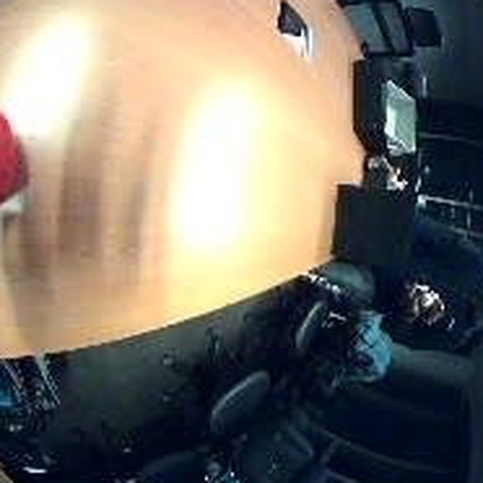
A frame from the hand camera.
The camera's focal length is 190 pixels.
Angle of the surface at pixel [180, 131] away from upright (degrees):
90
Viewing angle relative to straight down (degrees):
47
